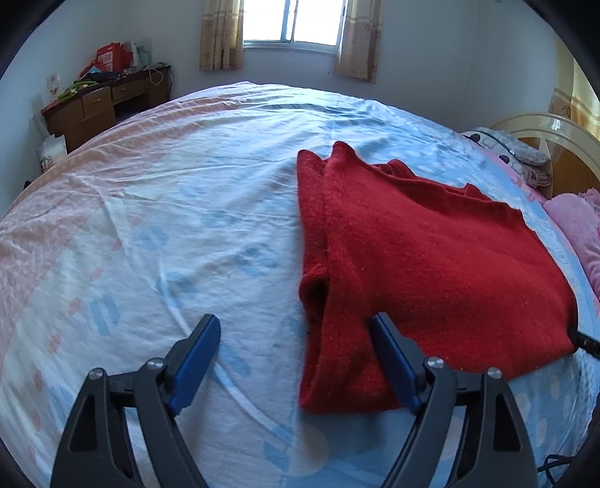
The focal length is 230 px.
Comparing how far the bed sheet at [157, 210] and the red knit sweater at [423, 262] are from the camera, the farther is the bed sheet.
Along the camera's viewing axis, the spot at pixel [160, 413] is 1.8 inches out.
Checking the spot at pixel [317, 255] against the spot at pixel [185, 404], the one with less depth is the spot at pixel [185, 404].
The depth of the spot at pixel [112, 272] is 4.8 inches.
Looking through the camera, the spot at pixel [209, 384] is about 3.6 inches away.
